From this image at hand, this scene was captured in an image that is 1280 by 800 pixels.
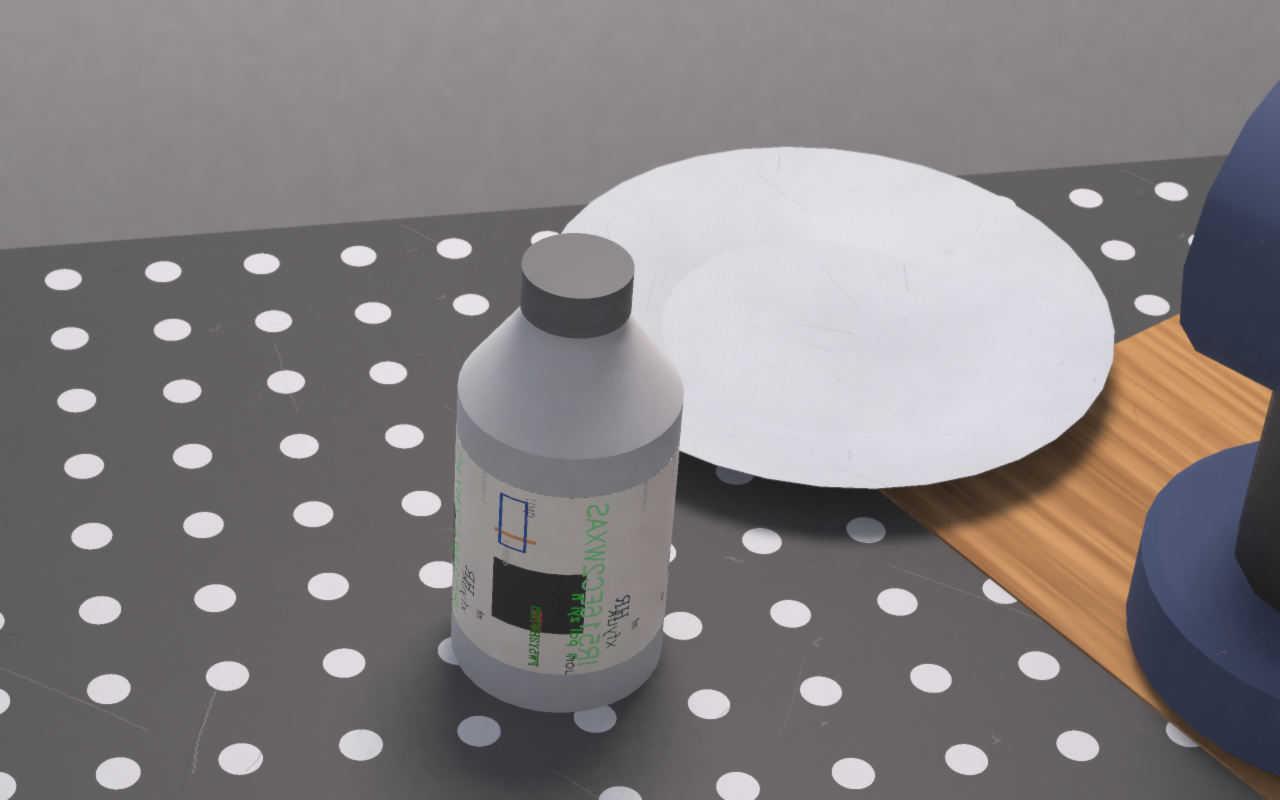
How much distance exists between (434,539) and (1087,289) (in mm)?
249

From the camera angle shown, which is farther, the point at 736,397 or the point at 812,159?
the point at 812,159

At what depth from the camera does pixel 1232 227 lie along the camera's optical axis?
732mm

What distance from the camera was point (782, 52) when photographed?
4.360 ft

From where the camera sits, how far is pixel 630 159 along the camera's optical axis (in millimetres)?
1347

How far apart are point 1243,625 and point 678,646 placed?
0.163m

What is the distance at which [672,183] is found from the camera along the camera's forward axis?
38.76 inches

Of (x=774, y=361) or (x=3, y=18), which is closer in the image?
(x=774, y=361)

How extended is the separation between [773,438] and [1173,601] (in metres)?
0.147

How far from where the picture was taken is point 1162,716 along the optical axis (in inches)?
31.82

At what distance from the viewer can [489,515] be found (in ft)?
2.490

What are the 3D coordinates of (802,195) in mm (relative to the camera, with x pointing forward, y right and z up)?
(990, 58, 73)

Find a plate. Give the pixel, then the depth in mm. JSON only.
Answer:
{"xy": [856, 315], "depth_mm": 947}

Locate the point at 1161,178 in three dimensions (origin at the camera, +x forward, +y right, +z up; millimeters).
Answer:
(1036, 194, 82)

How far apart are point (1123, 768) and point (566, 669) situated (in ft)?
0.527

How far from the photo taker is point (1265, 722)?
0.777 metres

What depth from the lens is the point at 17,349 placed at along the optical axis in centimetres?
91.2
